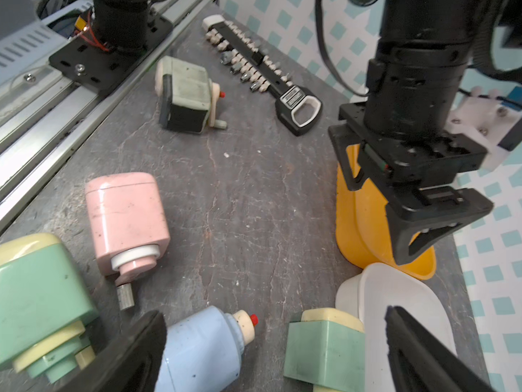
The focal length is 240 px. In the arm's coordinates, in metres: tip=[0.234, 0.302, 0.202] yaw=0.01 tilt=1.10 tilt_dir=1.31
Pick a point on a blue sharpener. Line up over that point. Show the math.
Blue sharpener: pixel (202, 356)
Spot straight below the gripper: (203, 340)
Offset right in the picture ≈ 0.000 m
Offset up in the picture ≈ -0.009 m
Picture right, in the arm's axes = (cos(yaw), sin(yaw)) = (cos(0.01), sin(0.01)) = (1.000, 0.010)
Picture up, in the arm's axes = (-sin(yaw), cos(yaw)) = (-0.010, 1.000)
Move = offset right × picture right + offset up × picture up = 0.000 × (1.000, 0.010) + (-0.009) × (-0.010, 1.000) = (0.000, -0.009) m
New position = tip + move = (0.234, 0.302) + (0.000, -0.009) = (0.234, 0.293) m
Distance to move = √(0.000² + (-0.009)²) = 0.009 m
Already lined up (within 0.02 m)? 0.009 < 0.02, so yes
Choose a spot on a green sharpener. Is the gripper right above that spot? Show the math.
Green sharpener: pixel (322, 353)
Spot straight below the gripper: (203, 340)
Offset right in the picture ≈ 0.117 m
Offset up in the picture ≈ -0.005 m
Picture right, in the arm's axes = (cos(yaw), sin(yaw)) = (cos(0.01), sin(0.01)) = (1.000, 0.010)
Picture up, in the arm's axes = (-sin(yaw), cos(yaw)) = (-0.010, 1.000)
Move = offset right × picture right + offset up × picture up = 0.117 × (1.000, 0.010) + (-0.005) × (-0.010, 1.000) = (0.117, -0.004) m
New position = tip + move = (0.234, 0.302) + (0.117, -0.004) = (0.351, 0.298) m
Distance to move = √(0.117² + (-0.004)²) = 0.117 m
Lined up (within 0.02 m)? 0.117 ≥ 0.02, so no
